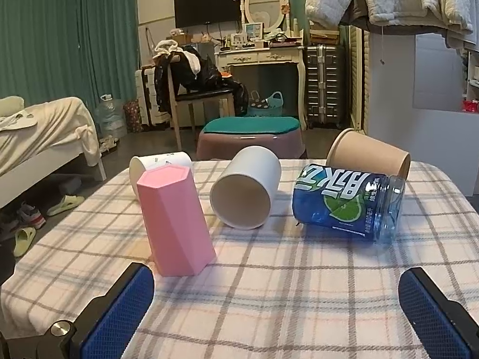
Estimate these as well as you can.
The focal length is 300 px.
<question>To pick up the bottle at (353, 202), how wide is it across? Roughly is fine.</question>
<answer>Maybe 6 centimeters.</answer>
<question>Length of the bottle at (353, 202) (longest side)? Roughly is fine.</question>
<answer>11 centimeters, roughly.</answer>
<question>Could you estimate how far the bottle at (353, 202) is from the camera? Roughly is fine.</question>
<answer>Roughly 27 centimeters.</answer>
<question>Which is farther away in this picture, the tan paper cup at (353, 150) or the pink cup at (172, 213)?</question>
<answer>I think the tan paper cup.</answer>
